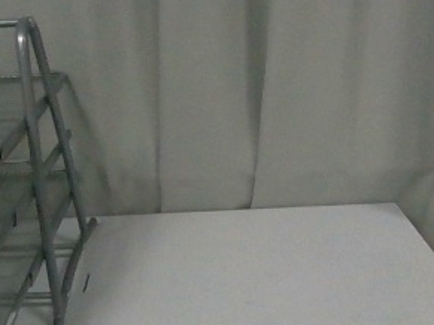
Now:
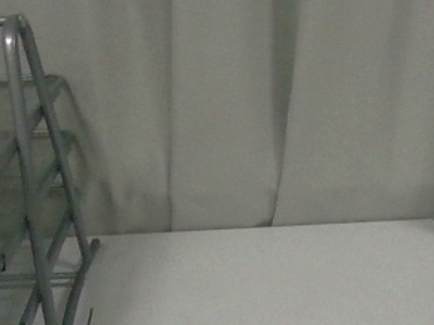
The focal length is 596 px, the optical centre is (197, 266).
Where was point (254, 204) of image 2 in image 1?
[234, 189]
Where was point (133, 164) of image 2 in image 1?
[126, 151]
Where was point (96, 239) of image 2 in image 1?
[93, 218]
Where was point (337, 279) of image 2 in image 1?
[304, 251]
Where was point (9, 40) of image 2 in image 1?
[21, 39]
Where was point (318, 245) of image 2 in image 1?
[289, 223]
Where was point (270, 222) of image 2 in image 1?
[249, 205]
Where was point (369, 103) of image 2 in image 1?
[332, 97]
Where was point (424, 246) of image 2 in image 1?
[383, 225]
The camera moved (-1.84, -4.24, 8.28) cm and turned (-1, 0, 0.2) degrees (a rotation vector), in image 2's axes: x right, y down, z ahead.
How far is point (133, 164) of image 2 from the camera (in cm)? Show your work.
Match in image 1: (126, 151)
Lens distortion: small
With the camera's turn undone = (126, 151) rotated by (1, 0, -0.2) degrees = (125, 140)
Parallax in y = 140 - 164 = -24 px
Pixels from centre = 140 - 266 = -126 px
Depth = (focal length · move down - pixels from centre · move ahead) / parallax = (596 · (-4.24) - (-126) · 8.28) / (-24) = (-2527.04 - (-1043.28)) / (-24) = -1483.76 / (-24) = 61.8 cm
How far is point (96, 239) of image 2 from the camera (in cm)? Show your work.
Match in image 1: (93, 218)
Lens distortion: small
With the camera's turn undone = (93, 218) rotated by (1, 0, -0.2) degrees = (93, 208)
Parallax in y = 208 - 239 = -31 px
Pixels from centre = 208 - 266 = -58 px
Depth = (focal length · move down - pixels from centre · move ahead) / parallax = (596 · (-4.24) - (-58) · 8.28) / (-31) = (-2527.04 - (-480.24)) / (-31) = -2046.8 / (-31) = 66.0 cm
